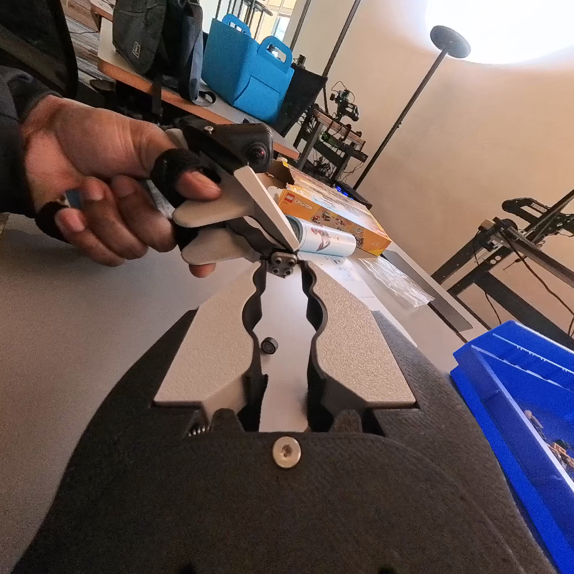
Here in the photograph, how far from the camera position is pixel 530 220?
4.769ft

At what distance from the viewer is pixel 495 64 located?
2125 millimetres

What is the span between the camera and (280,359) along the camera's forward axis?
216mm

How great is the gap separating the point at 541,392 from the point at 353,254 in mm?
355

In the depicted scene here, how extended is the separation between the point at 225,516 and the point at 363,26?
4.76m

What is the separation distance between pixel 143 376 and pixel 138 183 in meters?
0.15

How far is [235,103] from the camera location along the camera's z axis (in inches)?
46.30

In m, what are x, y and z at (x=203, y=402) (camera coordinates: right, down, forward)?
(-0.022, 0.030, 0.063)

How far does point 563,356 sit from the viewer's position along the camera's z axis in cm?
31.5

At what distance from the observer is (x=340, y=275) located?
0.39 metres

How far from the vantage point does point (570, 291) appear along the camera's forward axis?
5.724 ft

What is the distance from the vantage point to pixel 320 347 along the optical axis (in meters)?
0.08

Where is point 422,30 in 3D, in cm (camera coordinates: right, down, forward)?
(146.2, -276.1, 259.1)

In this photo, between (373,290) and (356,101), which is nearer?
(373,290)

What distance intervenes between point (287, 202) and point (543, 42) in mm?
3024

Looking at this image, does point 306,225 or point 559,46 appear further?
point 559,46

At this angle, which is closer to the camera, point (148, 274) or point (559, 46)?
point (148, 274)
